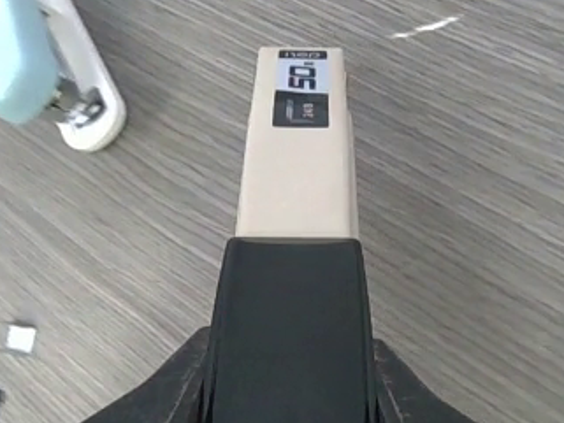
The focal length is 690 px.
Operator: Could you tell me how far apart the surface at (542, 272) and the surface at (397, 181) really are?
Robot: approx. 0.057 m
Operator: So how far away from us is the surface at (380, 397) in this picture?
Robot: approx. 0.108 m
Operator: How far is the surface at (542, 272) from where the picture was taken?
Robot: approx. 0.211 m
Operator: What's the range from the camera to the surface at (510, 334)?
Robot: approx. 0.212 m
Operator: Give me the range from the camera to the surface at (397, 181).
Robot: approx. 0.237 m
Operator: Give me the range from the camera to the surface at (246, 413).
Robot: approx. 0.104 m
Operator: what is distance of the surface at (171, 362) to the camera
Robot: approx. 0.122 m
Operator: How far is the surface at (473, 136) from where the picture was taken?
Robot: approx. 0.228 m
